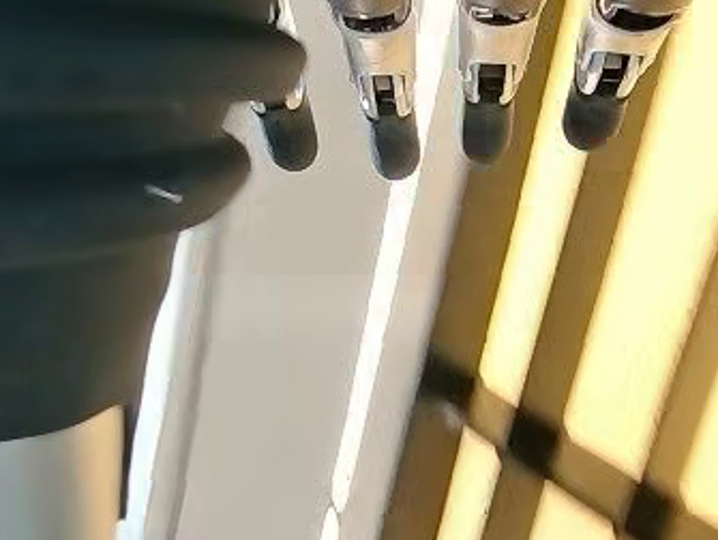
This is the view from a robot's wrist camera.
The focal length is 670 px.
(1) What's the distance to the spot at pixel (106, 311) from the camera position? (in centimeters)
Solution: 6.6 centimeters or so.
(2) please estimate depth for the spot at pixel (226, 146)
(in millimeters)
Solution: 69 millimeters.
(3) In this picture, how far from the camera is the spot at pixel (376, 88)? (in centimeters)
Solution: Roughly 16.9 centimeters.
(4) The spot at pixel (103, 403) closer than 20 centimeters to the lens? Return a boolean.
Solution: True
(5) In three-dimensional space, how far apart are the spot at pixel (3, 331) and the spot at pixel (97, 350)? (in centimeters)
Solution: Somewhere around 0.8 centimeters.
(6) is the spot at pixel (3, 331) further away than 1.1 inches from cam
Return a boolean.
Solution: True
